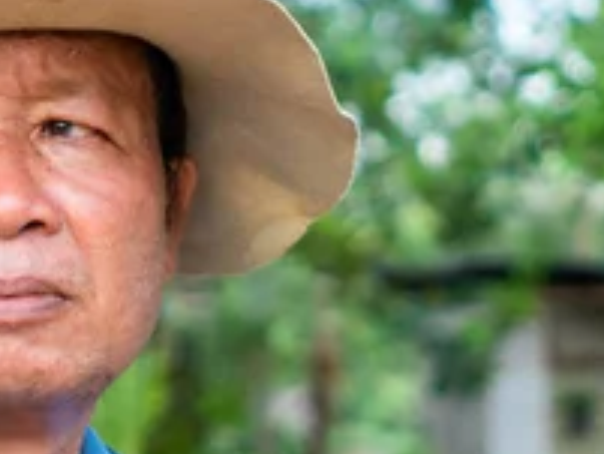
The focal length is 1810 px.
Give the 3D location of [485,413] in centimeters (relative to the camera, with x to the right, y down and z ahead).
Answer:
(160, 163, 1599)

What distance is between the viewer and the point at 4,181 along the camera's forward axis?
172cm

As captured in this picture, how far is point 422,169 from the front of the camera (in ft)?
36.0

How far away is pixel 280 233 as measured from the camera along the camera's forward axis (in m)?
2.29

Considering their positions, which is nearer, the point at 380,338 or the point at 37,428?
the point at 37,428

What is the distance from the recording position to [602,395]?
17.1 m

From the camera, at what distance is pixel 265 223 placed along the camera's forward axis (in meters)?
2.29

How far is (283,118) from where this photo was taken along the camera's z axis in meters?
2.12

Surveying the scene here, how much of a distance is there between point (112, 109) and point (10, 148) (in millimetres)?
140

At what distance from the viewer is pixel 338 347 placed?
13411mm

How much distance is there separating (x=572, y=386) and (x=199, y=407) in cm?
550

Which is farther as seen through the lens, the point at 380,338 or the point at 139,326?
the point at 380,338

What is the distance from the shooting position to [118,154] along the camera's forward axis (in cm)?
183

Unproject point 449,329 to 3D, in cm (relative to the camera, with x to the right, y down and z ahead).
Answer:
(123, 85, 1525)

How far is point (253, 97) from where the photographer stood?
2091 mm

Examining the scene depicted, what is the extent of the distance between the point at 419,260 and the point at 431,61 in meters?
3.61

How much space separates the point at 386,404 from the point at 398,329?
698cm

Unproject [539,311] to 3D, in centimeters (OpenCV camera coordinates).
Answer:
(203, 72, 1566)

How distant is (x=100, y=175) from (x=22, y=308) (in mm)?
164

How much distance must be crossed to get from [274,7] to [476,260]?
41.2 feet

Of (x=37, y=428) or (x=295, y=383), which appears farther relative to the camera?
(x=295, y=383)
